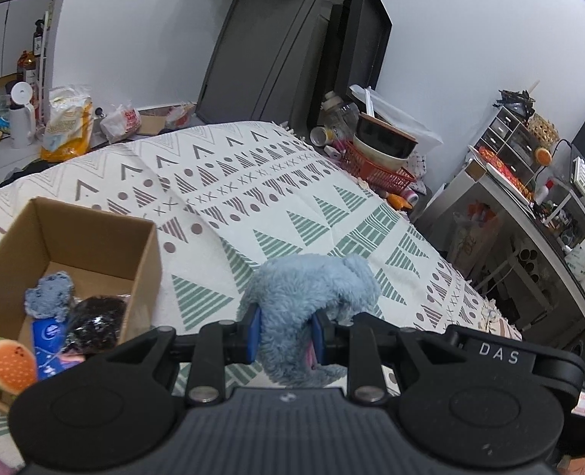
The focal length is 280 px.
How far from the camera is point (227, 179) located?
1.542ft

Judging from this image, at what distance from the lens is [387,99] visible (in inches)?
36.78

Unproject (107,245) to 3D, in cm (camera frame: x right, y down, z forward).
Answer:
(-18.4, 0.7, 23.9)

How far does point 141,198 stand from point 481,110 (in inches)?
40.00

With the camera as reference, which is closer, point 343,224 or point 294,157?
point 343,224

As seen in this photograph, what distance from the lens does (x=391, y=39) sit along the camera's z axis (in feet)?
2.700

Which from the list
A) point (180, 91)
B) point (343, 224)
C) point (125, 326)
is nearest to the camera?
point (125, 326)

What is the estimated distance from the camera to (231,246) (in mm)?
347

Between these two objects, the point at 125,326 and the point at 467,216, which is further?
the point at 467,216

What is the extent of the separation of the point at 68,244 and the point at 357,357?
30.2 centimetres

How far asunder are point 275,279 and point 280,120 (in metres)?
1.253

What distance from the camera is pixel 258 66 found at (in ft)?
3.940

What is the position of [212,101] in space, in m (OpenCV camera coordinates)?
(-0.456, -0.784, 1.449)

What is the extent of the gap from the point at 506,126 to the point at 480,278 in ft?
1.678

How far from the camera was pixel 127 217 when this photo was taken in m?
0.223

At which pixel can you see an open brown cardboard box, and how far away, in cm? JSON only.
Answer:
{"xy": [146, 264], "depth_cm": 20.7}

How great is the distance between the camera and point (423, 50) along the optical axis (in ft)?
2.547

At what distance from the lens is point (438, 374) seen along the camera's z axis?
61 millimetres
